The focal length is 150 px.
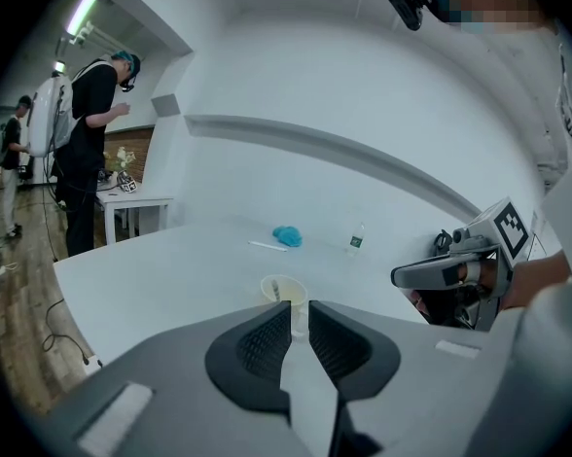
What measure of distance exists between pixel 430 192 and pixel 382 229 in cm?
55.6

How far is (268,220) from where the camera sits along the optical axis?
117.6cm

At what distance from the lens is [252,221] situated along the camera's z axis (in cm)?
101.5

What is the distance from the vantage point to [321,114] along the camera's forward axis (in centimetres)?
83.8

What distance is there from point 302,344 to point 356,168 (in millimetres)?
1131

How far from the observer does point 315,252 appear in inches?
29.01

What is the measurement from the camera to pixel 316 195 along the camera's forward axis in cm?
107.7

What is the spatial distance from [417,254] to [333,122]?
1.26 metres

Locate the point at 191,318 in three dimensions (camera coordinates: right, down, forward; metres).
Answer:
(-0.167, 0.153, 0.208)

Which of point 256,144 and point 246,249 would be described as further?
point 256,144

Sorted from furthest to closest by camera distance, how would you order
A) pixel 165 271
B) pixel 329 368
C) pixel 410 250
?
1. pixel 410 250
2. pixel 165 271
3. pixel 329 368

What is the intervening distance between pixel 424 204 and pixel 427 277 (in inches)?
50.72

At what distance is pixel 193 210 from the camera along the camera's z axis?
130.5cm

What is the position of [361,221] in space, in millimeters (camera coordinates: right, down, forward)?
(577, -60, 1040)

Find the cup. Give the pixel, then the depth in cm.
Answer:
[284,290], 27.2 cm

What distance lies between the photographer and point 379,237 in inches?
40.58

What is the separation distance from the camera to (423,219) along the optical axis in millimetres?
929

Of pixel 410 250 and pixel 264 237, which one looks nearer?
pixel 264 237
